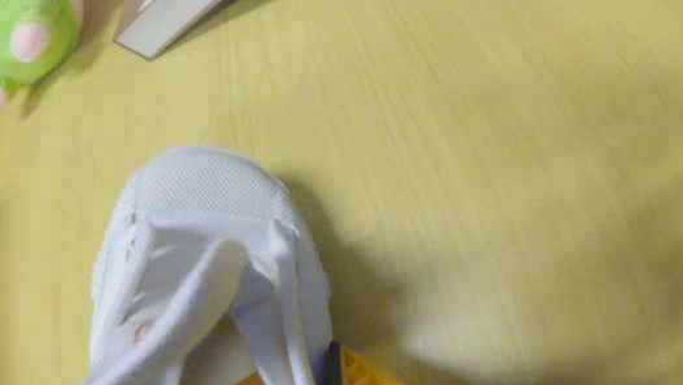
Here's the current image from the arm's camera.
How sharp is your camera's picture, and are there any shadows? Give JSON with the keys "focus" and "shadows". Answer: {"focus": "somewhat blurry", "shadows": true}
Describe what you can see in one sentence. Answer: A white shoe with a mesh toe sits on a yellowish wood-grain surface, with orange gripper parts at the bottom edge and part of a green and pink object in the top left corner.
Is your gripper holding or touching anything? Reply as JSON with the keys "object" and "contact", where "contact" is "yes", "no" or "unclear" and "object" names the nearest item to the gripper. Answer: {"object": "white shoe", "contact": "unclear"}
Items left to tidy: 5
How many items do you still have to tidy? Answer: 5 items
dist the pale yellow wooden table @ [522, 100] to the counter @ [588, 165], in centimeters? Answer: Roughly 4.9 centimeters
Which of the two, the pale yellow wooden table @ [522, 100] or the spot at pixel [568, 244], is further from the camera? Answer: The pale yellow wooden table @ [522, 100]
